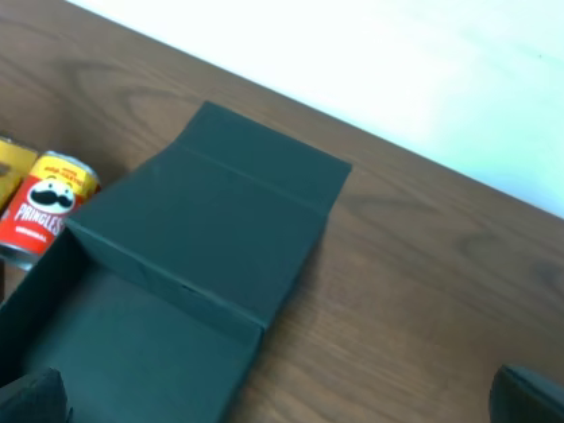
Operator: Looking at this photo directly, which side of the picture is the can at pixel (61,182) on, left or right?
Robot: left
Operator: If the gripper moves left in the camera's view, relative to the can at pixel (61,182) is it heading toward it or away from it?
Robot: toward it
